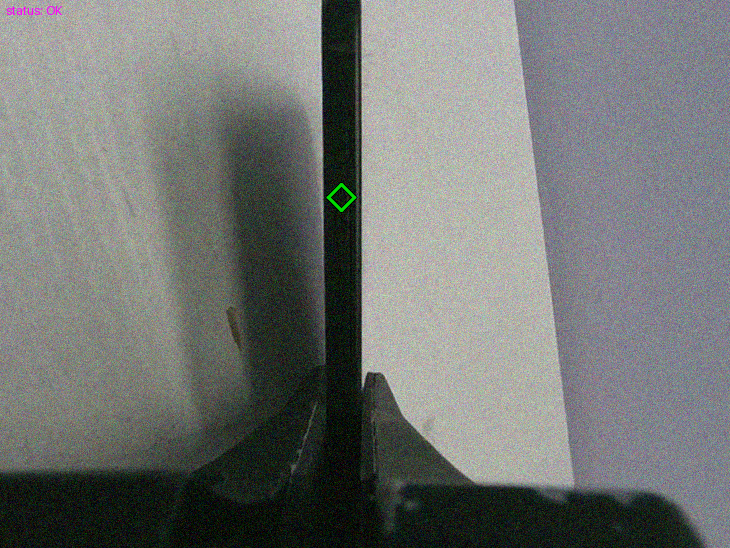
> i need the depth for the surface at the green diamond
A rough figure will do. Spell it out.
ten centimetres
